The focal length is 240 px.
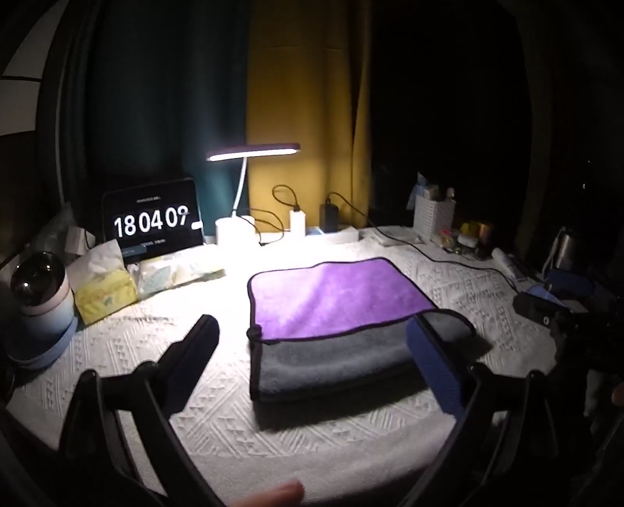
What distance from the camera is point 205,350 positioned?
0.089 meters

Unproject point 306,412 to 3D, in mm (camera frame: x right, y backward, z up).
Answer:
(-4, -210, -167)

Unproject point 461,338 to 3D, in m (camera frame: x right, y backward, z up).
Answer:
(0.206, -0.264, -0.118)

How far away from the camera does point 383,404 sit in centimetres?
21.5

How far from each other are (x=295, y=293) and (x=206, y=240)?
0.308 metres

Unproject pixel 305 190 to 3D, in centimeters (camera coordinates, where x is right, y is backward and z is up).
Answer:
(-1.4, -60.6, 15.8)

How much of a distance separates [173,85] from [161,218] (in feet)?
1.092

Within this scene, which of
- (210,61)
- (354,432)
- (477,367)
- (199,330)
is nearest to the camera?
(477,367)

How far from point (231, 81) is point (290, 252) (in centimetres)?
44.7

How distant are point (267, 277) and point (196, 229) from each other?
0.226 meters

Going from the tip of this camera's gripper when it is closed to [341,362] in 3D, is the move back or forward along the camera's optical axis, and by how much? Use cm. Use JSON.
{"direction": "forward", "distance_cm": 12.2}

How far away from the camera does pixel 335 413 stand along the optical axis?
0.209m

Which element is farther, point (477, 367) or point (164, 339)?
point (164, 339)

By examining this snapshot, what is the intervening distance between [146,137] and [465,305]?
79.0cm

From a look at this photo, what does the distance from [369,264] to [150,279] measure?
43.9 centimetres

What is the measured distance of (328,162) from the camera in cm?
58.2

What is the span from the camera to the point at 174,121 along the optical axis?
1.484 feet

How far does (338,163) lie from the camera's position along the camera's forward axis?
0.585 metres

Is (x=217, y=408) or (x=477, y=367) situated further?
(x=217, y=408)

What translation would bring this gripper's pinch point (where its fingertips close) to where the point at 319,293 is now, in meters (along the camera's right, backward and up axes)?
(0.016, -0.272, -0.036)

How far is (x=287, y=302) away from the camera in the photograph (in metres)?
0.378

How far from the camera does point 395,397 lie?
0.729 feet

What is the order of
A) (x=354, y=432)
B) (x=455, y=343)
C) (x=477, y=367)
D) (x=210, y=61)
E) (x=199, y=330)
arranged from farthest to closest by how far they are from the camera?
(x=210, y=61) → (x=455, y=343) → (x=354, y=432) → (x=199, y=330) → (x=477, y=367)

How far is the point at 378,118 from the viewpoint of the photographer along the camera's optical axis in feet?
1.896

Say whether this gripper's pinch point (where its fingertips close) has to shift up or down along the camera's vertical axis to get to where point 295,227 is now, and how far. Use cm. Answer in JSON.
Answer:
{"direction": "up", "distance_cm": 9.3}

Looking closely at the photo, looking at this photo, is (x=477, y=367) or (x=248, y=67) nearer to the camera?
(x=477, y=367)

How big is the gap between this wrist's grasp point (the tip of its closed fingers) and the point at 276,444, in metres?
0.158
